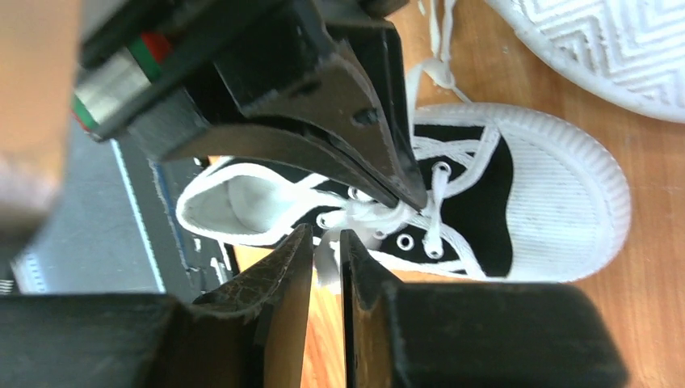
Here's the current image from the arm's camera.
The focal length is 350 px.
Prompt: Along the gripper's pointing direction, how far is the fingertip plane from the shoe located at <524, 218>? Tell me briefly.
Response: 13 millimeters or so.

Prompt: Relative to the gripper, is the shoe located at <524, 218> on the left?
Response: no

